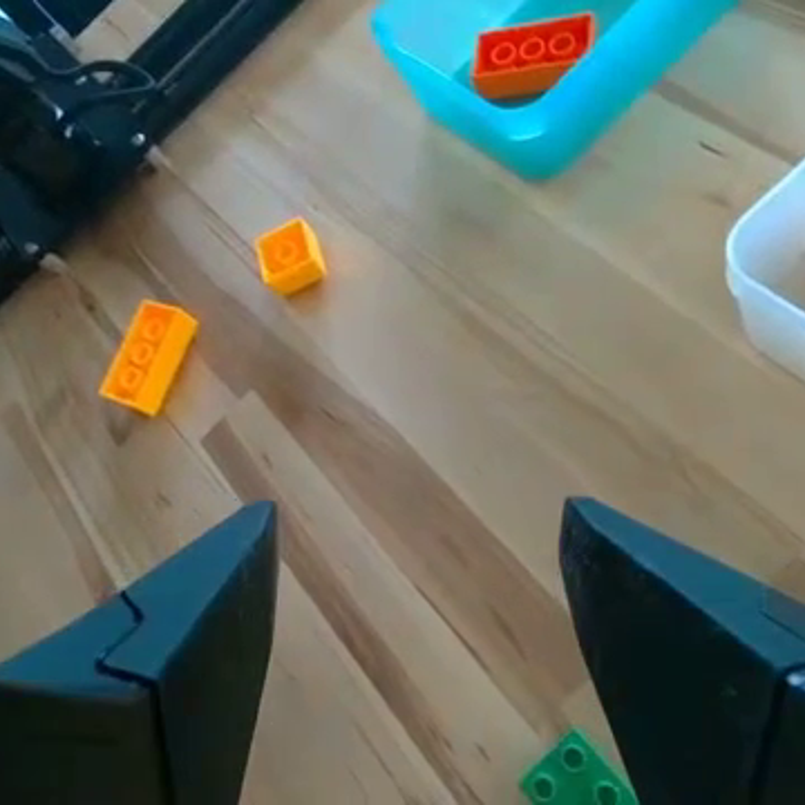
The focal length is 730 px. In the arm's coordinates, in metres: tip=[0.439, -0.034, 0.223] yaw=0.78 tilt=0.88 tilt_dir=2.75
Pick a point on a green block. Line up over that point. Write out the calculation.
Green block: pixel (564, 774)
Spot straight below the gripper: (619, 659)
Gap right in the image ≈ -0.023 m
Gap up in the image ≈ -0.042 m
Image right, in the arm's axes = (cos(yaw), sin(yaw)) = (cos(0.78), sin(0.78)) = (0.711, 0.703)
Image up, in the arm's axes = (-sin(yaw), cos(yaw)) = (-0.703, 0.711)
Move = gap right × image right + gap up × image up = -0.023 × (0.711, 0.703) + (-0.042) × (-0.703, 0.711) = (0.013, -0.046) m
Target = tip + move = (0.439, -0.034) + (0.013, -0.046) = (0.452, -0.080) m
Length of the move = √(0.013² + (-0.046)²) = 0.048 m
Lined up before moving (within 0.02 m)? 0.048 ≥ 0.02, so no
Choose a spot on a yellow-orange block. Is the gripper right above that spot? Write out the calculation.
Yellow-orange block: pixel (137, 381)
Spot straight below the gripper: (619, 659)
Gap right in the image ≈ -0.245 m
Gap up in the image ≈ 0.162 m
Image right, in the arm's axes = (cos(yaw), sin(yaw)) = (cos(0.78), sin(0.78)) = (0.711, 0.703)
Image up, in the arm's axes = (-sin(yaw), cos(yaw)) = (-0.703, 0.711)
Move = gap right × image right + gap up × image up = -0.245 × (0.711, 0.703) + 0.162 × (-0.703, 0.711) = (-0.288, -0.057) m
Target = tip + move = (0.439, -0.034) + (-0.288, -0.057) = (0.151, -0.091) m
Length of the move = √((-0.288)² + (-0.057)²) = 0.294 m
Lined up (within 0.02 m)? 0.294 ≥ 0.02, so no
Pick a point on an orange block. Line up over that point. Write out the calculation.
Orange block: pixel (287, 247)
Spot straight below the gripper: (619, 659)
Gap right in the image ≈ -0.147 m
Gap up in the image ≈ 0.228 m
Image right, in the arm's axes = (cos(yaw), sin(yaw)) = (cos(0.78), sin(0.78)) = (0.711, 0.703)
Image up, in the arm's axes = (-sin(yaw), cos(yaw)) = (-0.703, 0.711)
Move = gap right × image right + gap up × image up = -0.147 × (0.711, 0.703) + 0.228 × (-0.703, 0.711) = (-0.265, 0.059) m
Target = tip + move = (0.439, -0.034) + (-0.265, 0.059) = (0.174, 0.025) m
Length of the move = √((-0.265)² + 0.059²) = 0.271 m
Lined up before moving (within 0.02 m)? 0.271 ≥ 0.02, so no
